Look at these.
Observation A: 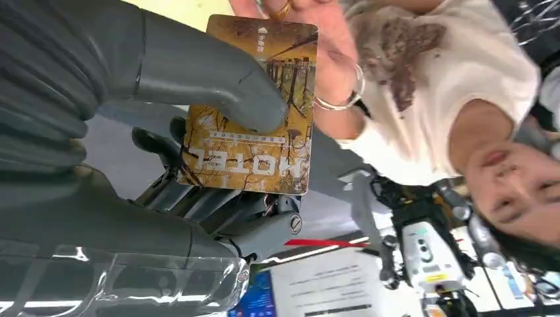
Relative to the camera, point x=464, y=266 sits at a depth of 4.7 ft.
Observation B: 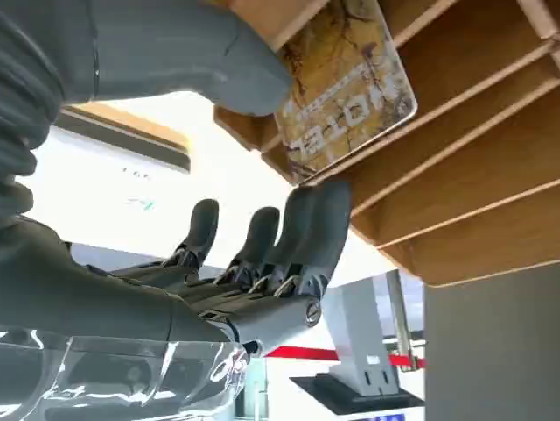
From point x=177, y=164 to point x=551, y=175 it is 0.8 ft.
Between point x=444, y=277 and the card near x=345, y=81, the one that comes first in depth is the card near x=345, y=81.
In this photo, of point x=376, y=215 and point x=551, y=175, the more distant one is point x=376, y=215.
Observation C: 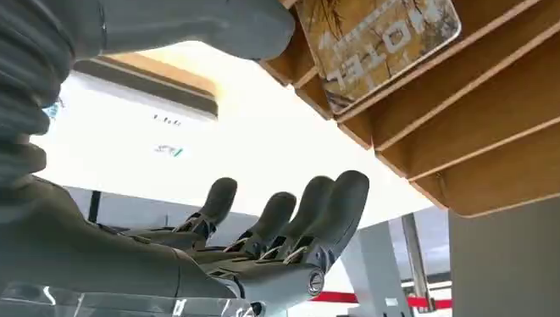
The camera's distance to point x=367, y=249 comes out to 4.7 ft.
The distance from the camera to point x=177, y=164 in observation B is 1.0 ft.
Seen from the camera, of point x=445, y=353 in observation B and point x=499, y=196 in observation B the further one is point x=445, y=353 in observation B.
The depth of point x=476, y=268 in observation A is 4.7 ft.
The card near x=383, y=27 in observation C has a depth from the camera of 0.4 ft.
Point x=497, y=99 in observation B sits 0.4 ft from the camera.
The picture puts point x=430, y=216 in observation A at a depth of 5.1 ft.
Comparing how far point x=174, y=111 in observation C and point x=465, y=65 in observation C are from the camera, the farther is point x=174, y=111 in observation C.
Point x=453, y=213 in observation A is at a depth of 4.9 ft.
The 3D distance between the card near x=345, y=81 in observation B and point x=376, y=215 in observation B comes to 0.3 ft.
